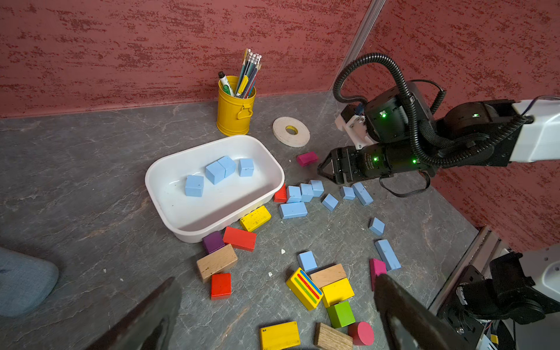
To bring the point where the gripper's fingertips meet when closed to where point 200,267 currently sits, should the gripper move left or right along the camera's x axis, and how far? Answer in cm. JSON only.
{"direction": "left", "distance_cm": 12.2}

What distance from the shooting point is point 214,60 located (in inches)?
21.46

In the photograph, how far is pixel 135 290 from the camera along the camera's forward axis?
294mm

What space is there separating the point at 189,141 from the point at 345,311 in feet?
1.554

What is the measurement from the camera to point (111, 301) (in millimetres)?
280

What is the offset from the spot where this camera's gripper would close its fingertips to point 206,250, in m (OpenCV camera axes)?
(-0.124, 0.074, 0.244)

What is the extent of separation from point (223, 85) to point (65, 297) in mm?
449

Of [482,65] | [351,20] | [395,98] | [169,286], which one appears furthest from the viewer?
[351,20]

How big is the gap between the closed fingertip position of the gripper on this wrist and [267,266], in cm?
29.6

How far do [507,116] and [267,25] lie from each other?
1.791 feet

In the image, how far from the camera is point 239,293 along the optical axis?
330 mm

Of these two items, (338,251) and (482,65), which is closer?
(338,251)

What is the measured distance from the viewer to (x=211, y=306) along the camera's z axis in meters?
0.309

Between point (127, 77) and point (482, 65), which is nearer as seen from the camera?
point (127, 77)

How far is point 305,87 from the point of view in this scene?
2.709 feet

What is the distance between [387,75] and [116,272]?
93.8 cm

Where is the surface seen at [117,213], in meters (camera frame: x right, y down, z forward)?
(-0.286, 0.066, 0.350)

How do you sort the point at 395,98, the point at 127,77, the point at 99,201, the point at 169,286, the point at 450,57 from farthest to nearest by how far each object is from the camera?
the point at 450,57 > the point at 127,77 > the point at 99,201 > the point at 395,98 > the point at 169,286

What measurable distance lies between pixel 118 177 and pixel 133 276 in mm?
189

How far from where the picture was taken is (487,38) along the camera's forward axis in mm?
522

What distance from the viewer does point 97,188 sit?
366 mm

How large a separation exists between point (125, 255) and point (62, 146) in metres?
0.266

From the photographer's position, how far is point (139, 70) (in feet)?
1.547

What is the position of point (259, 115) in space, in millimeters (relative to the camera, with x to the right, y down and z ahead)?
(-58, -174, 635)

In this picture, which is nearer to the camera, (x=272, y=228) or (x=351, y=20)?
(x=272, y=228)

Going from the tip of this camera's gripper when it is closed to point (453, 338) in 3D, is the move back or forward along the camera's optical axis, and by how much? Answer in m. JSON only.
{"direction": "back", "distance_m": 0.035}

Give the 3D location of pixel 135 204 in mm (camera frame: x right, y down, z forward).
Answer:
(-266, 55, 367)
